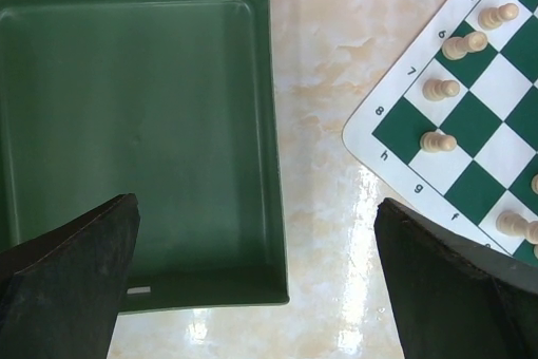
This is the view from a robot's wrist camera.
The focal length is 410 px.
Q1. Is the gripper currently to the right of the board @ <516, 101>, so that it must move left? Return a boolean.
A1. False

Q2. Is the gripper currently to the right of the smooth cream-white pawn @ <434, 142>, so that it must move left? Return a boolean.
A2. False

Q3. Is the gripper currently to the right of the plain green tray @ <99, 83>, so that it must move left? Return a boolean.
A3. True

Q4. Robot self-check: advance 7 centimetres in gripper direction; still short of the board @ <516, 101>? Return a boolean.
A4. True

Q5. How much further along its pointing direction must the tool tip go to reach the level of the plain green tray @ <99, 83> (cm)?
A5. About 13.9 centimetres, forward only.

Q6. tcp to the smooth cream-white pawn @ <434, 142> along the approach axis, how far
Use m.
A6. About 0.115 metres.

